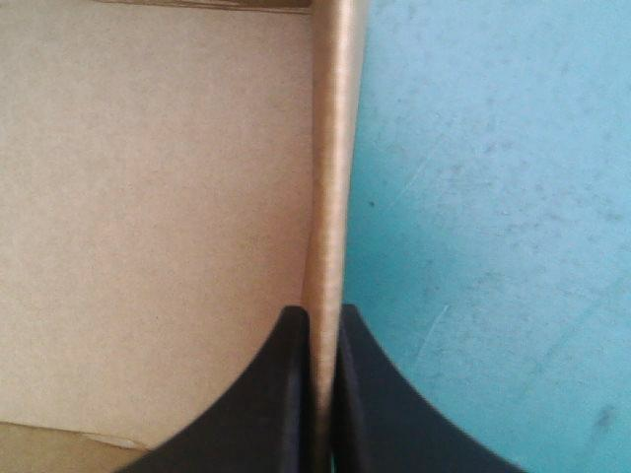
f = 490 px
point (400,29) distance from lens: 18 centimeters
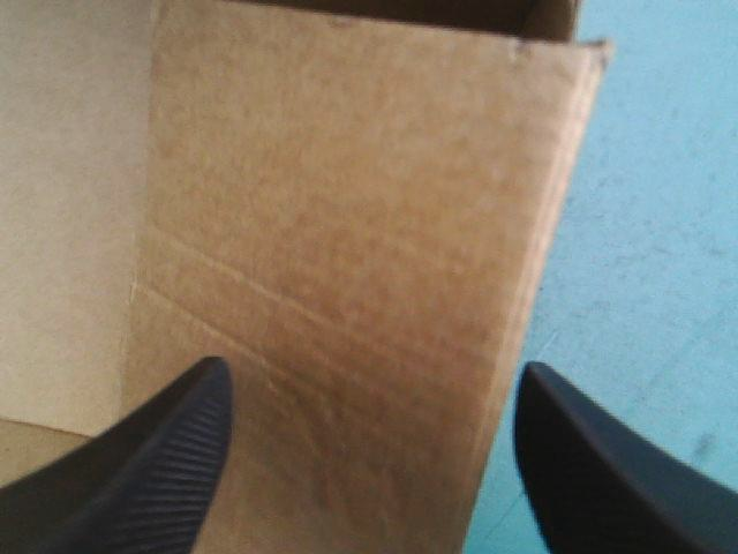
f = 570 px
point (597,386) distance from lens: 22 centimeters
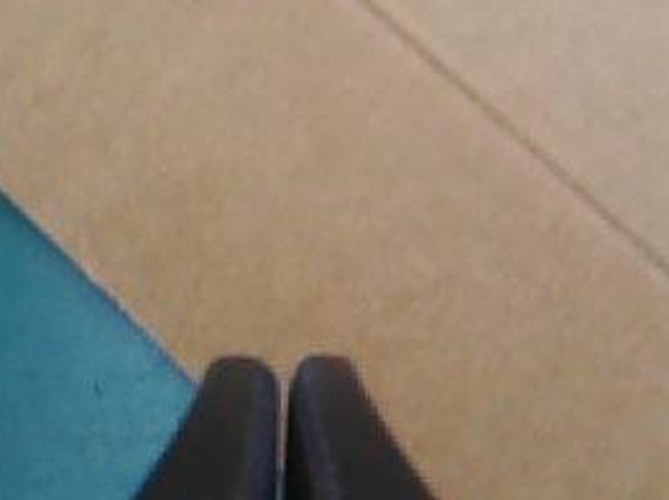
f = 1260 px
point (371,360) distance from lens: 28 centimeters
